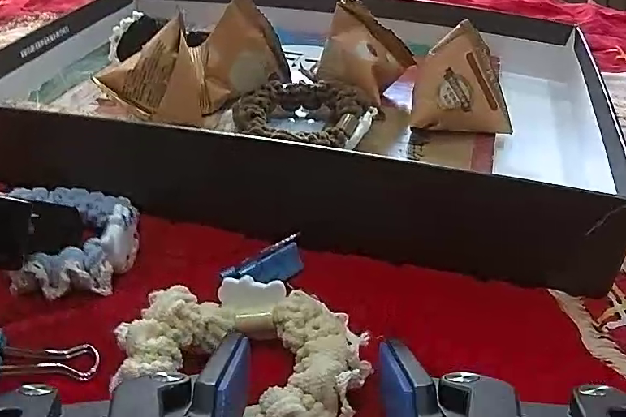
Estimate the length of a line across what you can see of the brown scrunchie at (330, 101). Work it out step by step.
Real size ~ 5.8 cm
Opposite edges: (236, 101), (359, 118)
Size in pixels = sqrt((359 - 236)**2 + (118 - 101)**2) = 124 px
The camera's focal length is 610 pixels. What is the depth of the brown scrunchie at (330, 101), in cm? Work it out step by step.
Distance from the camera = focal length * real size / size in pixels = 610 * 5.8 / 124 = 28.5 cm
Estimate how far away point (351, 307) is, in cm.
19.7
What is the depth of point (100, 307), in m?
0.194
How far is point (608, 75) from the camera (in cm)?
36.5
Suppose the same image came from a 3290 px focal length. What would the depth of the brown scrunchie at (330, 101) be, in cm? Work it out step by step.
Distance from the camera = focal length * real size / size in pixels = 3290 * 5.8 / 124 = 153.9 cm
